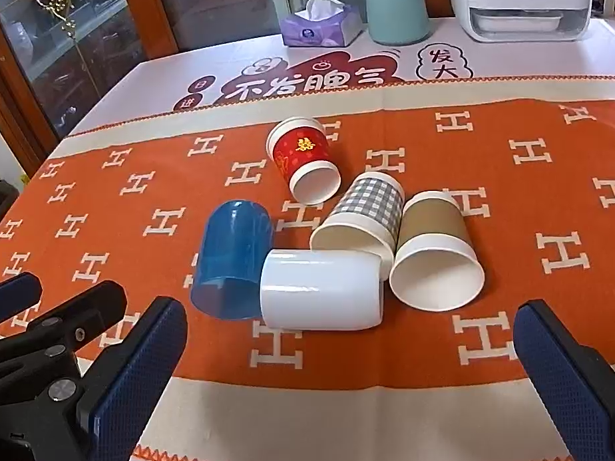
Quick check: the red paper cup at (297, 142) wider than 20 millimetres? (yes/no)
Yes
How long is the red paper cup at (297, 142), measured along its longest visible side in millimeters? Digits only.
101
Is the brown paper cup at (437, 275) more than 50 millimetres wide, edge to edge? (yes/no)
Yes
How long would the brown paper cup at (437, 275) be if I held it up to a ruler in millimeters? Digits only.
101
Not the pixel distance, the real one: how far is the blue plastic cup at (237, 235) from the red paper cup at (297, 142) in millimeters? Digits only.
131
